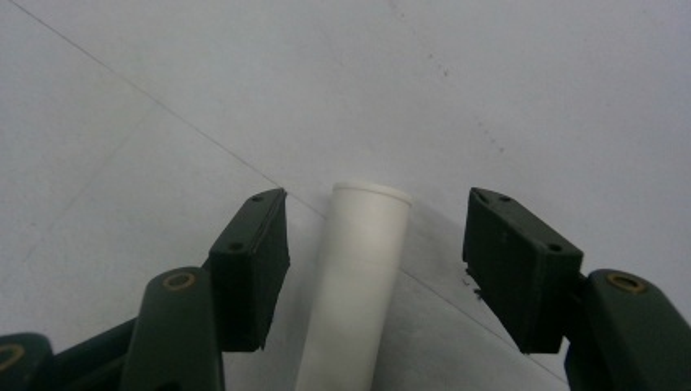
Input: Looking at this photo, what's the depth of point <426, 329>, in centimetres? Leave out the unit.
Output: 11.4
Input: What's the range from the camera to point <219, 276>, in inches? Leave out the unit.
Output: 2.6
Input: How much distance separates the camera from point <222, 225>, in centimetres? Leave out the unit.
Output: 12.0
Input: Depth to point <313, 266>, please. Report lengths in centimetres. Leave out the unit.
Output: 11.7
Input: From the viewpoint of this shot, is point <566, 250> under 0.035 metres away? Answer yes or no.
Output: no
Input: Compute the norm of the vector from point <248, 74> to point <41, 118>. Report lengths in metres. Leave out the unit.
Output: 0.076
